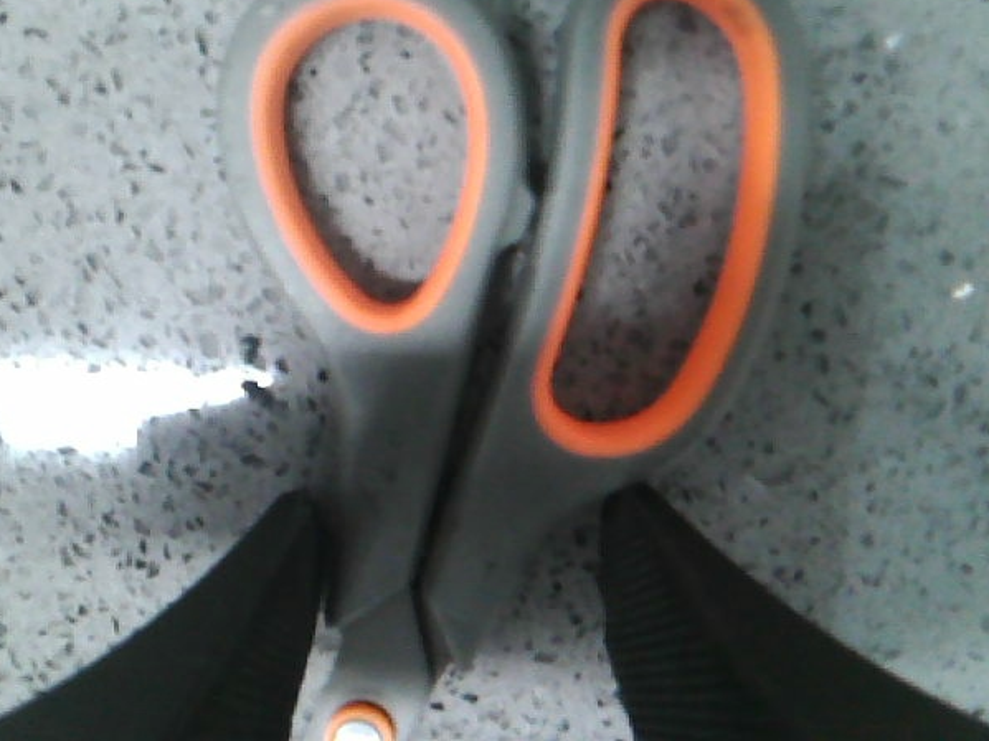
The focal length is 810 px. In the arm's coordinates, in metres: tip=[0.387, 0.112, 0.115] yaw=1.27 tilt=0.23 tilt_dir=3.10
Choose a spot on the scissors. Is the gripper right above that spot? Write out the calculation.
Scissors: at (421, 543)
Going straight down, the gripper lands at: (474, 547)
Error right in the image ≈ -0.008 m
Error up in the image ≈ 0.002 m
Image right, in the arm's axes = (cos(yaw), sin(yaw)) = (cos(1.27), sin(1.27)) = (0.296, 0.955)
Image up, in the arm's axes = (-sin(yaw), cos(yaw)) = (-0.955, 0.296)
Move = error right · image right + error up · image up = -0.008 · (0.296, 0.955) + 0.002 · (-0.955, 0.296) = (-0.004, -0.007) m
Target = tip + move = (0.387, 0.112) + (-0.004, -0.007) = (0.383, 0.105) m
Length of the move = √((-0.004)² + (-0.007)²) = 0.008 m
Lined up (within 0.02 m)? 0.008 < 0.02, so yes
